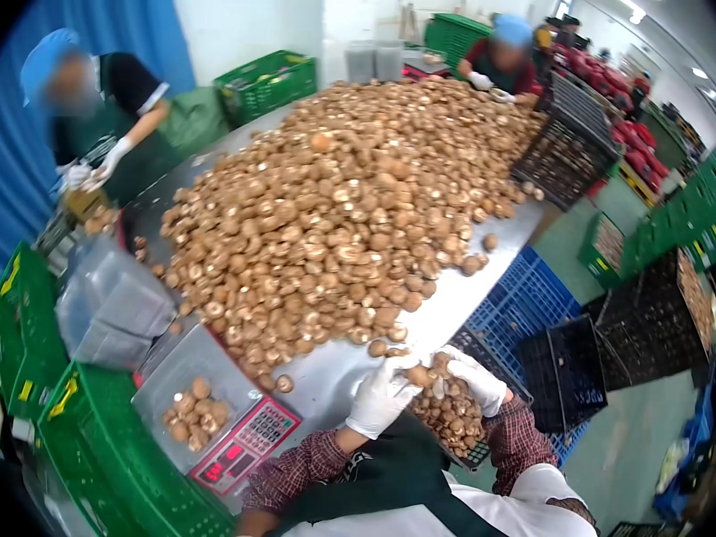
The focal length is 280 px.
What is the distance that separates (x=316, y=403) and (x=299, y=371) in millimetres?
83

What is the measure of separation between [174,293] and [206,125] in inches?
44.74

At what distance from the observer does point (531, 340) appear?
1192 mm

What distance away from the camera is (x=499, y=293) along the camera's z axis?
138.4cm

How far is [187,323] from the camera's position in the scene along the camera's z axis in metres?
0.610

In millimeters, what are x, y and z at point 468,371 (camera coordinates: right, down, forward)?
(157, 149, 353)

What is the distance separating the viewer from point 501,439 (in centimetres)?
33.5

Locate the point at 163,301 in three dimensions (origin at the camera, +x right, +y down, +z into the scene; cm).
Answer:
(-45.6, 8.1, 52.5)

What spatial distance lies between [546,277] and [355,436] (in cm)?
163.9

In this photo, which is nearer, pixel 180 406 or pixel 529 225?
pixel 180 406

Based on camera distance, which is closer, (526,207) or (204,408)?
(204,408)

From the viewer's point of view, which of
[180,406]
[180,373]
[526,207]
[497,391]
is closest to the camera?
[497,391]

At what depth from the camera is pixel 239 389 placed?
465 mm

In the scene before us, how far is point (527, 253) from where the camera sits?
4.880 feet

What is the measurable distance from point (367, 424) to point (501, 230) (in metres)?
0.699

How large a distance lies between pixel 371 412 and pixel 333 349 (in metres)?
0.275

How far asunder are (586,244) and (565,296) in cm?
78.2

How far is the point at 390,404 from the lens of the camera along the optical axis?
35.3 centimetres

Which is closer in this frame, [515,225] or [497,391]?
[497,391]

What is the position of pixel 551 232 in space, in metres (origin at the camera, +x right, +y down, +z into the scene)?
(1.572, -0.282, 1.824)

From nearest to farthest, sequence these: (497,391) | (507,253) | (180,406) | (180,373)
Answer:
(497,391)
(180,406)
(180,373)
(507,253)

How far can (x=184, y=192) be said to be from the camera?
0.721m

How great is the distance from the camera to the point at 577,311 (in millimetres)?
1370
